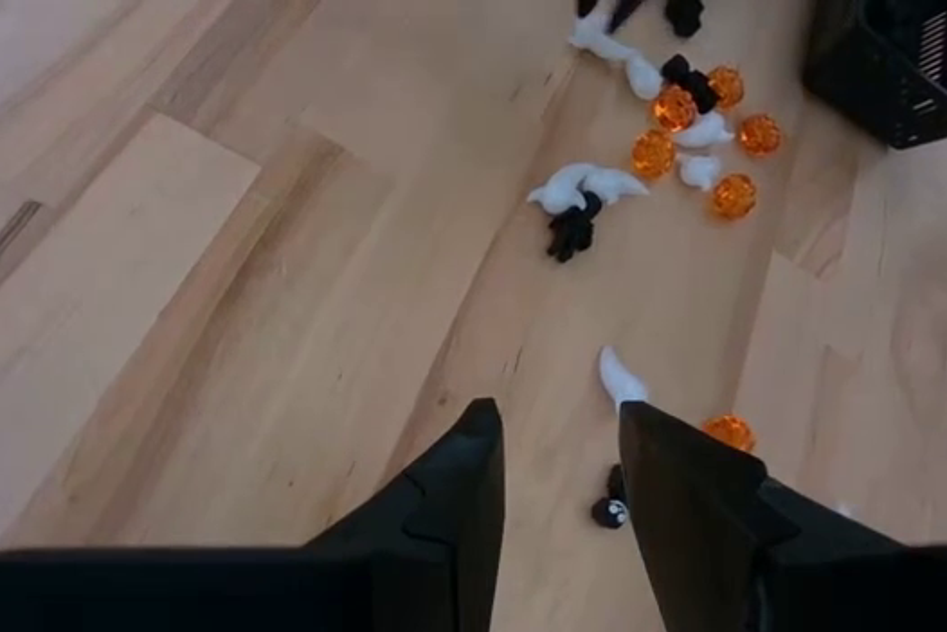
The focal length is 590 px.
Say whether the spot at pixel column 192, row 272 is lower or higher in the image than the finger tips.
higher
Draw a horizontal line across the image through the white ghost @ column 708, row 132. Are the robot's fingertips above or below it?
below
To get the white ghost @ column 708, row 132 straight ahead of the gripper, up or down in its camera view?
up
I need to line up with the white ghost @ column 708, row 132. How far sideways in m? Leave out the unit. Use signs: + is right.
+0.088
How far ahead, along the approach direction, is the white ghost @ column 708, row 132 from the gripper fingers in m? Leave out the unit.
0.226
